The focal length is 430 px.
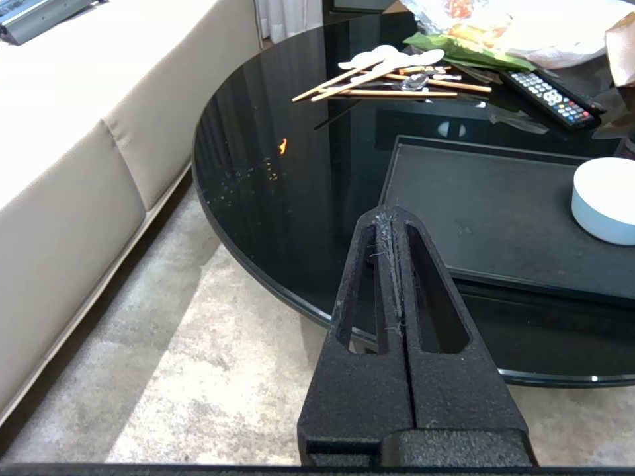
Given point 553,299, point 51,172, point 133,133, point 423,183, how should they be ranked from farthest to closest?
point 133,133 > point 51,172 > point 423,183 > point 553,299

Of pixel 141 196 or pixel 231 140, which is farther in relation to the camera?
pixel 141 196

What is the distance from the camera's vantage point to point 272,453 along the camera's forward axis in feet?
2.536

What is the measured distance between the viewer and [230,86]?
0.807 meters

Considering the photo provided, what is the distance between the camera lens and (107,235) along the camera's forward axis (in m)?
0.916

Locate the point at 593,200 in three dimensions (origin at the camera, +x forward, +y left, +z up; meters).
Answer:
(0.497, -0.332, 0.045)

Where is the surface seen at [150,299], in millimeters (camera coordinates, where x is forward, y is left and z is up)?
(1041, 386, -143)

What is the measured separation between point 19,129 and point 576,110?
3.139 feet

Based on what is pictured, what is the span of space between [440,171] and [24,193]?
633 mm

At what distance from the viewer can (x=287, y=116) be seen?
2.404ft

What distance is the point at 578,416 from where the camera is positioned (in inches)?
30.11

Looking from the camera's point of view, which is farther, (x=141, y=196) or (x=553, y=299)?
(x=141, y=196)

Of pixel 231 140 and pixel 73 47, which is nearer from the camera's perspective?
pixel 231 140

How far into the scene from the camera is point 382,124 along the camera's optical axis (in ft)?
2.308

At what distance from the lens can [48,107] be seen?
0.868 metres

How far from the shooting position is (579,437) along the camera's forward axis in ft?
2.425

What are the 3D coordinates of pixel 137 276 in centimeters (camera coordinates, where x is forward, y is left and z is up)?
(109.4, 43.7, -9.3)

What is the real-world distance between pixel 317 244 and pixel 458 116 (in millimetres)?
368

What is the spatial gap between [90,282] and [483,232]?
0.750m

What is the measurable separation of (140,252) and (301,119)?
2.119 ft

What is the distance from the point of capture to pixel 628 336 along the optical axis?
1.309ft

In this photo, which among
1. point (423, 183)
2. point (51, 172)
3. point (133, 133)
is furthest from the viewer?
point (133, 133)

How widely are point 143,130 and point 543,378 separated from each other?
90.7 cm
